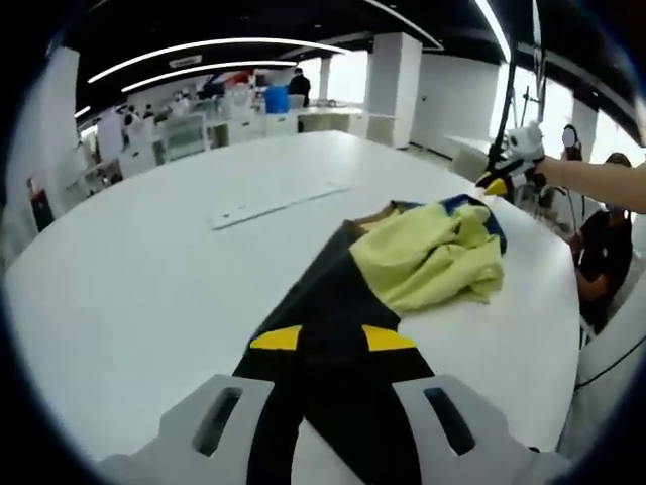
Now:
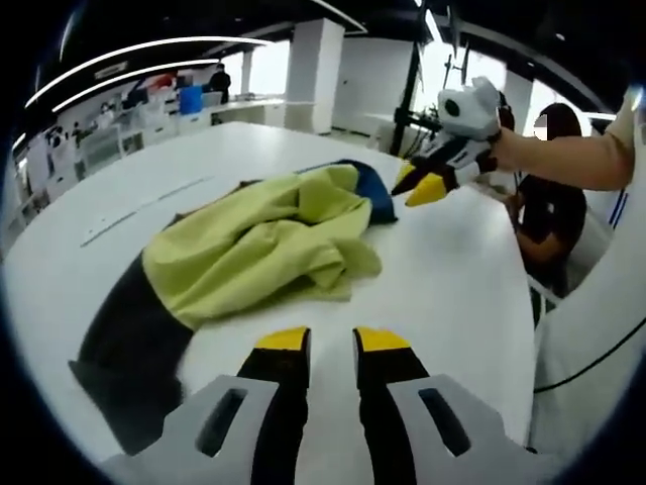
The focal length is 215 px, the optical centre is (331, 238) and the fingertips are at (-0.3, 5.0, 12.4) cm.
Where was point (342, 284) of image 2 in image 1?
[484, 292]
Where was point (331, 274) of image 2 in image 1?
[485, 285]
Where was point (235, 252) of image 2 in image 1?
[432, 263]
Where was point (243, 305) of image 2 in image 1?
[438, 301]
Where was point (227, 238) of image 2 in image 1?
[424, 253]
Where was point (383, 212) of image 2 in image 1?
[500, 244]
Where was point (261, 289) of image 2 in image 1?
[450, 291]
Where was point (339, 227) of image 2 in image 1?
[487, 253]
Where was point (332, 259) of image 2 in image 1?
[489, 275]
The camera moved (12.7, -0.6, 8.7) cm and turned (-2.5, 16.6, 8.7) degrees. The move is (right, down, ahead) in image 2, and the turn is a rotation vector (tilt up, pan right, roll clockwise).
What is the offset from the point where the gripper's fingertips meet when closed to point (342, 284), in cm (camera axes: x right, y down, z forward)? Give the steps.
Same point in image 1: (484, 292)
Lens distortion: too large to triangulate
Depth ≈ 18.4 cm
Right of the camera = (x − centre x) × depth / focal length = (342 − 331) × 18.4 / 215 = 0.9 cm
Down from the camera = (y − centre y) × depth / focal length = (284 − 238) × 18.4 / 215 = 3.9 cm
Offset = (right, down, depth) − fingertips = (0.9, 3.9, 18.4) − (-0.3, 5.0, 12.4) = (1.2, -1.1, 6.0) cm
Between the fingers? no
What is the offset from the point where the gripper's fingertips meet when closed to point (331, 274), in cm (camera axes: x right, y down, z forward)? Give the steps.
Same point in image 1: (485, 285)
Lens distortion: too large to triangulate
Depth ≈ 17.3 cm
Right of the camera = (x − centre x) × depth / focal length = (331 − 331) × 17.3 / 215 = 0.0 cm
Down from the camera = (y − centre y) × depth / focal length = (274 − 238) × 17.3 / 215 = 2.9 cm
Offset = (right, down, depth) − fingertips = (0.0, 2.9, 17.3) − (-0.3, 5.0, 12.4) = (0.3, -2.1, 4.9) cm
Between the fingers? no
